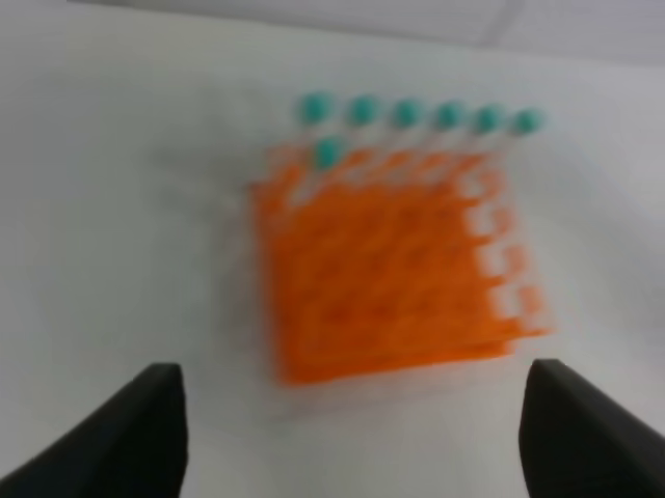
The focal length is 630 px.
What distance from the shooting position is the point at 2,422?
1.221 ft

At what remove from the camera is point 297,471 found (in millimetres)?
423

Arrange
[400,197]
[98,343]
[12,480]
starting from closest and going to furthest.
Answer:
[12,480], [98,343], [400,197]

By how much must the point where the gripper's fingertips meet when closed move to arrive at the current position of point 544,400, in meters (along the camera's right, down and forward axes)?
(0.033, -0.004, -0.013)

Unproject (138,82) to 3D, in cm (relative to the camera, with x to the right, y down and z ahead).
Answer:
(-16.7, -14.3, 53.1)

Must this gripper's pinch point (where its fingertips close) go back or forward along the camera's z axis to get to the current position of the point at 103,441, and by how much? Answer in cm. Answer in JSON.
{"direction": "back", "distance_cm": 3.3}

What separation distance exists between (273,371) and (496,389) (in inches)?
7.35

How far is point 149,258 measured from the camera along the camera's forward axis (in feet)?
1.500

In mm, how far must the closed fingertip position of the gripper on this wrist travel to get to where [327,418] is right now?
337

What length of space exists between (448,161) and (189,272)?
0.258 m

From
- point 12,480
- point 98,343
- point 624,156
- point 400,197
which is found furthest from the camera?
point 624,156

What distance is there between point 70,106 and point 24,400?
233mm

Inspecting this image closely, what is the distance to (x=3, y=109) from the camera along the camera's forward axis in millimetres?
473

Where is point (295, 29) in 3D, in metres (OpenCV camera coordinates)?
(-0.043, -0.224, 0.634)

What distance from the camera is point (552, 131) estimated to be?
703 mm

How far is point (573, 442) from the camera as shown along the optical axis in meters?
0.101

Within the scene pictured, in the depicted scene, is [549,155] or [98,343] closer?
[98,343]

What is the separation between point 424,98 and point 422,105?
1.1cm

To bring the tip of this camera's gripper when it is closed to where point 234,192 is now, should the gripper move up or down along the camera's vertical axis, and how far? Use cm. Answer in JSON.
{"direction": "up", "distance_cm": 7.9}

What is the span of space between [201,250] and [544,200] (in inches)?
14.13

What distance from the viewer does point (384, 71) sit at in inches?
25.65

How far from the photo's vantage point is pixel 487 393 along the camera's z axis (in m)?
0.509

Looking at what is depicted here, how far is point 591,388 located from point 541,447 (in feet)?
0.052

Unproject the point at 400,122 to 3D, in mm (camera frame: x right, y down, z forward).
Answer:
(47, -98, 473)

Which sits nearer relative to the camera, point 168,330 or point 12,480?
point 12,480

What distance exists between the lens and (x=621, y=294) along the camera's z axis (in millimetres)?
617
